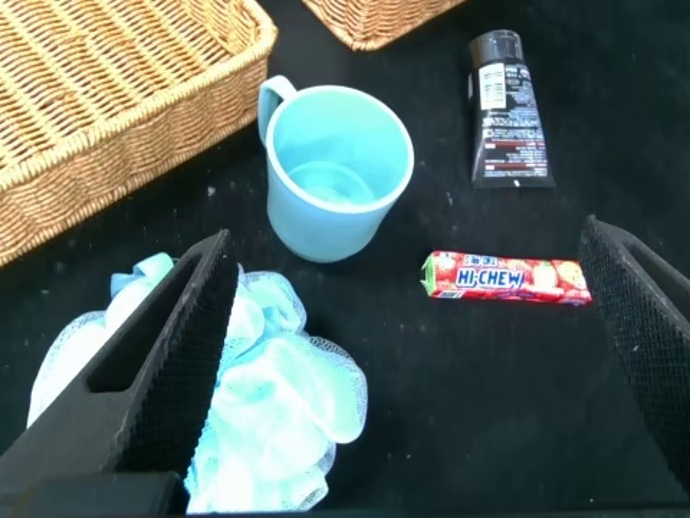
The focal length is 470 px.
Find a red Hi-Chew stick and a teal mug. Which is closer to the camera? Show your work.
Red Hi-Chew stick: at (463, 275), depth ≈ 31.7 cm
Teal mug: at (332, 134), depth ≈ 28.6 cm
Comparison: 28.6 < 31.7
Closer: teal mug
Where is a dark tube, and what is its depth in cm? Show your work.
Pixel: (509, 157)
Endpoints: (508, 30), (513, 185)
Apparent size = √((513 − 508)² + (185 − 30)²) = 155 px
Physical size ≈ 12.9 cm
Distance = focal length × physical size ÷ apparent size = 470 × 12.9 ÷ 155 = 39.1 cm
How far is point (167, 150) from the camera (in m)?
0.300
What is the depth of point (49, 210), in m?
0.265
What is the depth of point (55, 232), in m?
0.282
